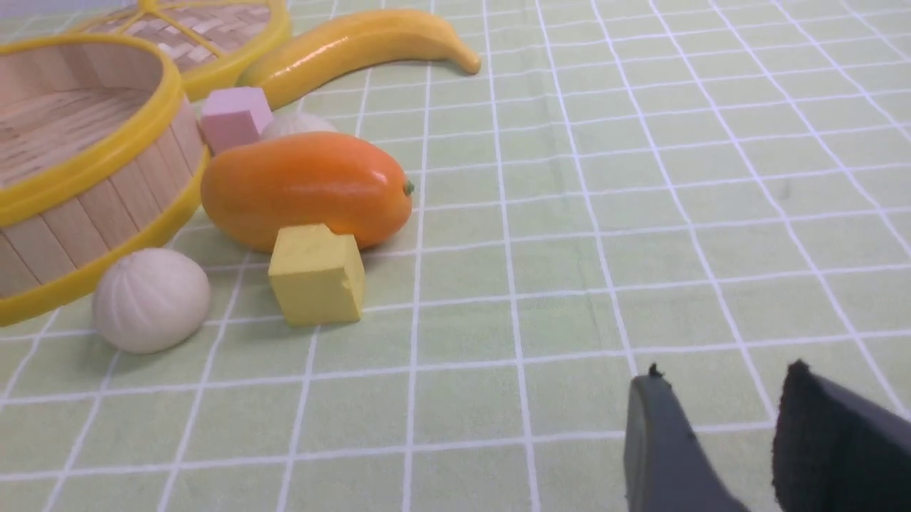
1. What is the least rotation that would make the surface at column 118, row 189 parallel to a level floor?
89°
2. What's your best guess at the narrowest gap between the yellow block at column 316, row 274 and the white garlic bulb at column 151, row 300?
0.038 m
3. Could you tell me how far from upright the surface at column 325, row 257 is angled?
89°
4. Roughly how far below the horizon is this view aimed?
41°
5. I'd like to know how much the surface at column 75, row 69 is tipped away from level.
88°
